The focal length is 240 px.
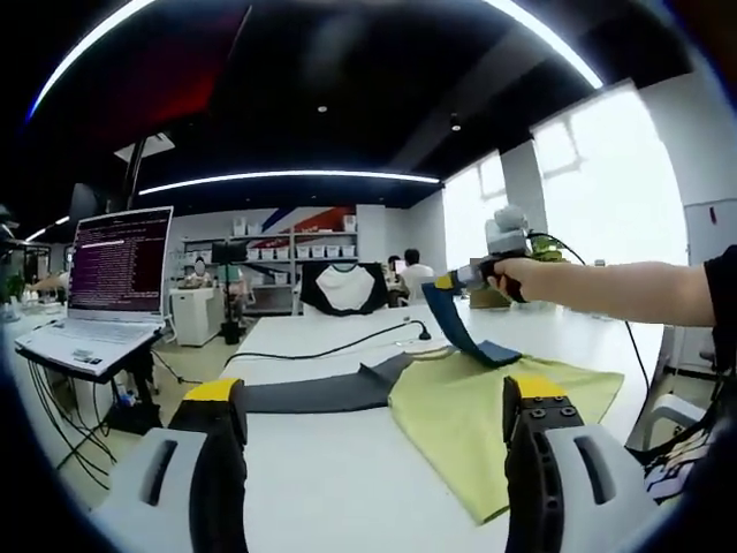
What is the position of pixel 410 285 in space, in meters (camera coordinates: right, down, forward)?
(0.426, 0.149, 3.076)

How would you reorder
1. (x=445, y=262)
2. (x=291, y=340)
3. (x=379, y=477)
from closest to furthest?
(x=379, y=477), (x=291, y=340), (x=445, y=262)

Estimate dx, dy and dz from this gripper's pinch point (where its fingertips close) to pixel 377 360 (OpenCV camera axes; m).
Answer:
(0.003, 0.152, 0.418)

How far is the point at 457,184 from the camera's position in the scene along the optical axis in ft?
13.575

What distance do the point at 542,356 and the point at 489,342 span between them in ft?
0.509

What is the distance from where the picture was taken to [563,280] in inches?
9.97

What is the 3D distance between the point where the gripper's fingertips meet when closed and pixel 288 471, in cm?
19.4

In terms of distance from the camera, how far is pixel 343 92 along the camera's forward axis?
2025 mm

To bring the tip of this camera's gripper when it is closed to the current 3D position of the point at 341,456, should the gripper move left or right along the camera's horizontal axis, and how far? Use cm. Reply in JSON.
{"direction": "left", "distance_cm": 3.8}

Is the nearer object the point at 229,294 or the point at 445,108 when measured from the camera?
the point at 445,108

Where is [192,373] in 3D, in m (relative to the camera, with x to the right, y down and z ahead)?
(-1.836, 1.000, 1.735)

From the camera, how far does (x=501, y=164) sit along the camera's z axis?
2924 millimetres

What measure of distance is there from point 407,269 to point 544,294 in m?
2.910

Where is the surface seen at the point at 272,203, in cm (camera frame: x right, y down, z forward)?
(-238.9, -159.6, 499.8)

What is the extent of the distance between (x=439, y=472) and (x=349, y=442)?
0.116 m

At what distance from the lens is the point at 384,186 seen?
4.843m

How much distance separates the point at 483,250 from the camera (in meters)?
3.617

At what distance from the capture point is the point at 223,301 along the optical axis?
3545 millimetres

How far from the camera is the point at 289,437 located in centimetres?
24.5

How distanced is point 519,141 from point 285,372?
3514 mm

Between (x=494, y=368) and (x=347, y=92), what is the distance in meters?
2.698

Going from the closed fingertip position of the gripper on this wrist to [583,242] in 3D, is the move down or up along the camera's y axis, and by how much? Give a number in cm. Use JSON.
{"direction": "up", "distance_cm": 38.2}

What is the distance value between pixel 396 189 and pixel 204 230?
4.632 meters

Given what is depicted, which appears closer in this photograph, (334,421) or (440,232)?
(334,421)

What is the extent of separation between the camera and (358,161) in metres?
3.788

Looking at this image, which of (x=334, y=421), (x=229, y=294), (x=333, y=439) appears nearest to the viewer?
(x=333, y=439)
